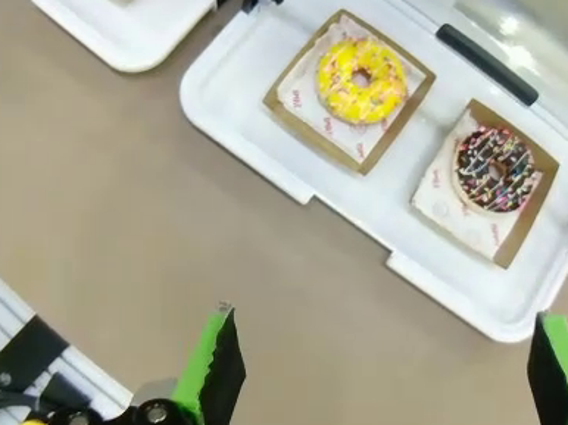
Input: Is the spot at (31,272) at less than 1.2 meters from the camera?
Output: yes
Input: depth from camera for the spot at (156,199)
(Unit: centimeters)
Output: 53.6 centimeters
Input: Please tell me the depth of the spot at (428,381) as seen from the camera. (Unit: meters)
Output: 0.531 meters
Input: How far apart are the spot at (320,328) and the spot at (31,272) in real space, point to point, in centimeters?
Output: 30.5 centimeters
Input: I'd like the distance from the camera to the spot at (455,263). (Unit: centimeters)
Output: 54.0 centimeters
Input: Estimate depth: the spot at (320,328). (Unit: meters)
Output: 0.531 meters
